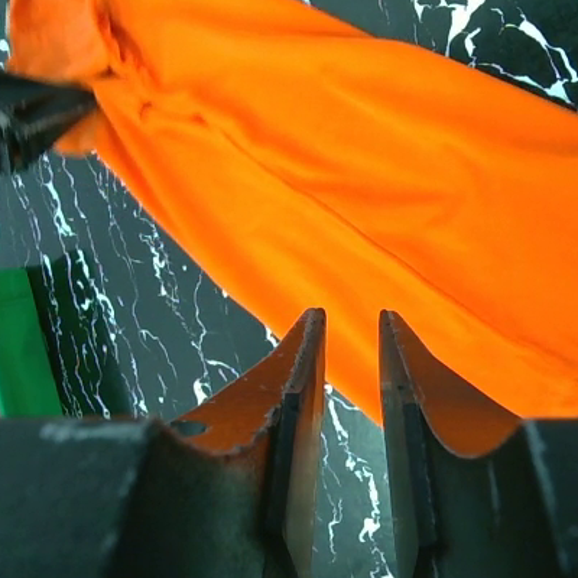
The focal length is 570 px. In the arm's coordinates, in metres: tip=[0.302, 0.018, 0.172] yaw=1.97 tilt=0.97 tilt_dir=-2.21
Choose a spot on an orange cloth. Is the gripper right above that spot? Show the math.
Orange cloth: pixel (340, 169)
Where the gripper would land: (546, 265)
Gap right in the image ~ -0.121 m
Gap up in the image ~ 0.051 m
Image right, in the arm's axes = (cos(yaw), sin(yaw)) = (cos(1.97), sin(1.97)) = (-0.389, 0.921)
Image up, in the arm's axes = (-sin(yaw), cos(yaw)) = (-0.921, -0.389)
Move = gap right * image right + gap up * image up = -0.121 * (-0.389, 0.921) + 0.051 * (-0.921, -0.389) = (0.000, -0.131) m
Goal = tip + move = (0.302, 0.018) + (0.000, -0.131) = (0.302, -0.113) m
Distance to move = sqrt(0.000**2 + (-0.131)**2) = 0.131 m
Lined up (within 0.02 m)? 0.131 >= 0.02, so no
